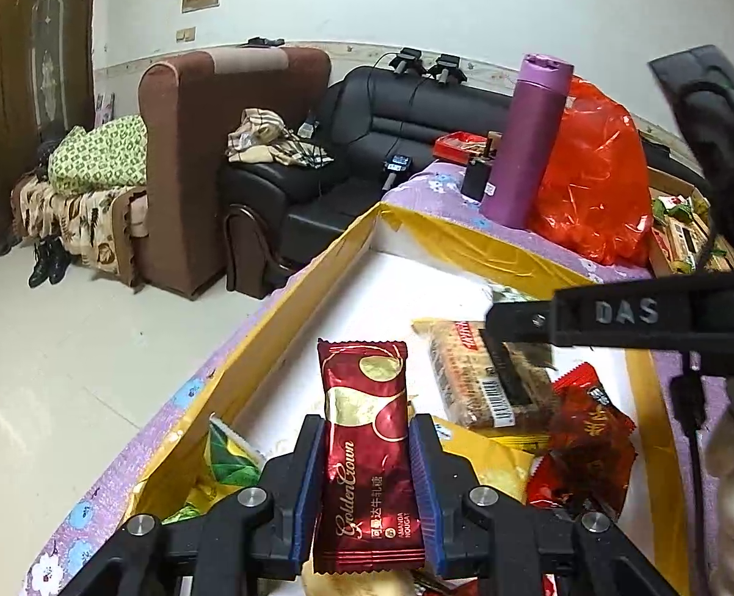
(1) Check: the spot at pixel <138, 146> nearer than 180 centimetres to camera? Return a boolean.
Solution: True
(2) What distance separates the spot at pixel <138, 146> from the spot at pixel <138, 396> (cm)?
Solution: 106.7 centimetres.
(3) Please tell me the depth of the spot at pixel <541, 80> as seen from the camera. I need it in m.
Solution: 0.335 metres.
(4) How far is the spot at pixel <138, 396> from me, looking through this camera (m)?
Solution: 1.016 metres.
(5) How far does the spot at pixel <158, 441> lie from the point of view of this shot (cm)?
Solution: 16.0 centimetres.
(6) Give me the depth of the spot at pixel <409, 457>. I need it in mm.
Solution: 107 millimetres.
